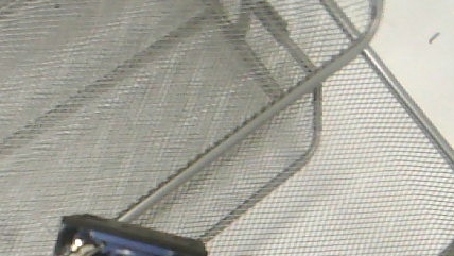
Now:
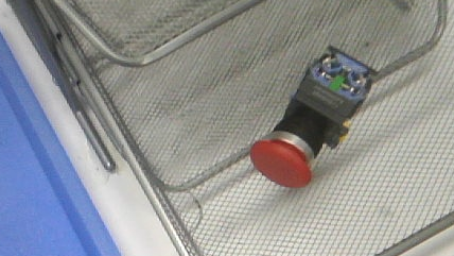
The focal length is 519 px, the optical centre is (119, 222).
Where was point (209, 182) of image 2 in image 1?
out of view
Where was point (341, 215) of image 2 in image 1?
out of view
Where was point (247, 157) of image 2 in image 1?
out of view
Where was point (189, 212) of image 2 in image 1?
out of view
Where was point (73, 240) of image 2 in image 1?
out of view
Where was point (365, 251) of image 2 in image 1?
out of view
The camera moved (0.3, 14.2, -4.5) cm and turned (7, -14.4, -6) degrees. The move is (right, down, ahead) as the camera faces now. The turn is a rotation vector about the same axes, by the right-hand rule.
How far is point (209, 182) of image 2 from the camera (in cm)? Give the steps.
Match in image 1: out of view, so can't triangulate
Estimated depth ~ 41.5 cm
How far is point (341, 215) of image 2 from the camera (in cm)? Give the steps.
Match in image 1: out of view, so can't triangulate
Estimated depth ~ 39.0 cm
